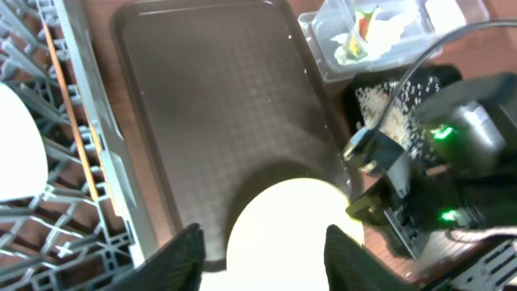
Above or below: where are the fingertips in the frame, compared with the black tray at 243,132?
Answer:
below
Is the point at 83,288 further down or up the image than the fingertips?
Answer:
down
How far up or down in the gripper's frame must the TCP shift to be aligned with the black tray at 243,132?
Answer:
8.6 centimeters down
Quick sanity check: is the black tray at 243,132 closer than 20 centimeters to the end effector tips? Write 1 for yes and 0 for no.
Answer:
0
